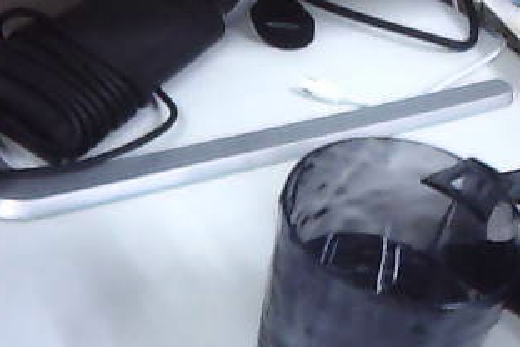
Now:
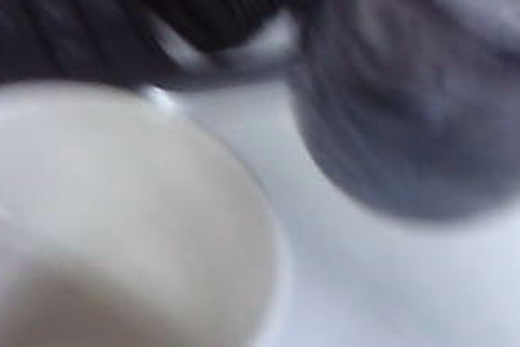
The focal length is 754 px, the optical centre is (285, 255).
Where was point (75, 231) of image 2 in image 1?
out of view
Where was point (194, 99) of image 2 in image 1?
[32, 202]
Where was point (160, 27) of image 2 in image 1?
[3, 142]
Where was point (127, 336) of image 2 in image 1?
out of view
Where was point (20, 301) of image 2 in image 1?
out of view
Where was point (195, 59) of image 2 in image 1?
[37, 167]
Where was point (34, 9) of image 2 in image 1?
out of view
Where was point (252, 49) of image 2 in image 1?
[99, 153]
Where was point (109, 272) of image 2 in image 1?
out of view
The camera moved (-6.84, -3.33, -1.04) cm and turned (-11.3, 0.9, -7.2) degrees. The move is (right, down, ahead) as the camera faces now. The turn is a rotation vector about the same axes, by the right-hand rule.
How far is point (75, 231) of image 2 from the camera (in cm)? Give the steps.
In image 1: out of view, so can't triangulate
Estimated depth ≈ 20.1 cm
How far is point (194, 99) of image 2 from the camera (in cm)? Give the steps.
In image 1: (32, 202)
Lens distortion: small
Without the rotation = (32, 202) rotated by (11.3, -0.9, 7.2) degrees = (27, 14)
Shift in x = 27 − 194 = -167 px
Pixels from centre = 27 − 285 = -258 px
Depth = (focal length × move right − pixels from centre × move ahead) / shift = (754 × (-6.84) − (-258) × (-1.04)) / (-167) = (-5157.36 − 268.32) / (-167) = -5425.68 / (-167) = 32.5 cm
